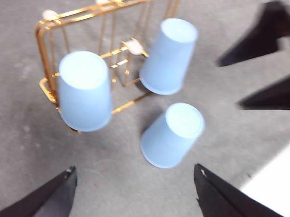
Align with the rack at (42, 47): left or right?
left
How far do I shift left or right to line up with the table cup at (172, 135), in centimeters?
right by 4.9 cm
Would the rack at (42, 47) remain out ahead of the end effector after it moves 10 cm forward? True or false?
true
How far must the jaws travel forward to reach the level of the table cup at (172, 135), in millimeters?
roughly 174 mm
